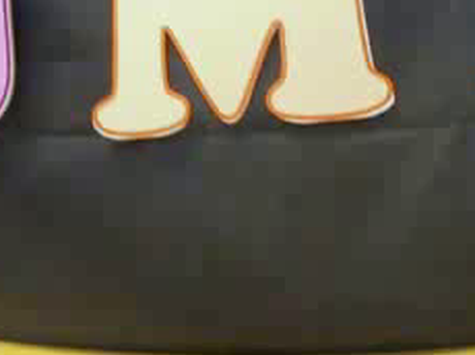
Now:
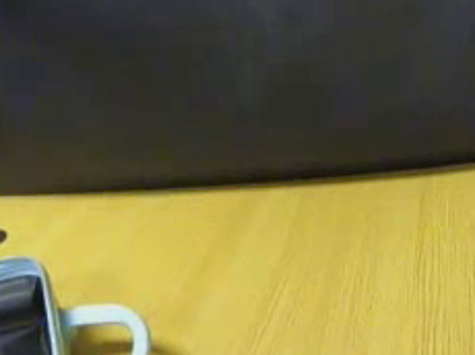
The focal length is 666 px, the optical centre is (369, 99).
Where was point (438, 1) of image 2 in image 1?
[379, 208]
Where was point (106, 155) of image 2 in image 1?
[60, 316]
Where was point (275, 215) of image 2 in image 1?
out of view
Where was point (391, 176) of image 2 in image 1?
out of view
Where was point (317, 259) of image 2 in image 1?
out of view
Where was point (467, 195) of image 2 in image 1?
out of view
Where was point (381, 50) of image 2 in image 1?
[324, 248]
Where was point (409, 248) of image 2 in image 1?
out of view
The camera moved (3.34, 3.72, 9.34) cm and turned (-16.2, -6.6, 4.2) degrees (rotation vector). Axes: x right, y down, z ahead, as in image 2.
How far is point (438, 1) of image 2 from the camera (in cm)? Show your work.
In image 1: (379, 208)
Lens distortion: too large to triangulate
Depth ~ 71.5 cm
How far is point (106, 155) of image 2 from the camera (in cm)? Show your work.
In image 1: (60, 316)
Lens distortion: too large to triangulate
Depth ~ 80.7 cm
